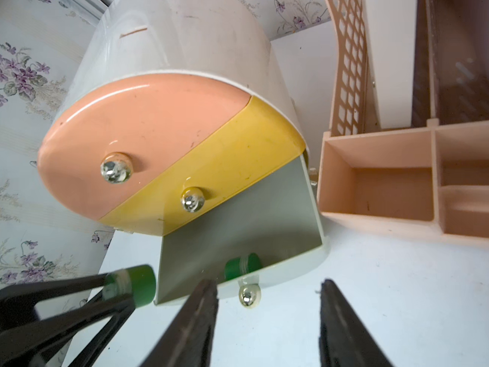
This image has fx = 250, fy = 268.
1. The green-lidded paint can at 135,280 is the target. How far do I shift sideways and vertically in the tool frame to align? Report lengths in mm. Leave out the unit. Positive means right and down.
(-104, 94)
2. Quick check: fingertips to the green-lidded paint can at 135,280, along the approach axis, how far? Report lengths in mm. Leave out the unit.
76
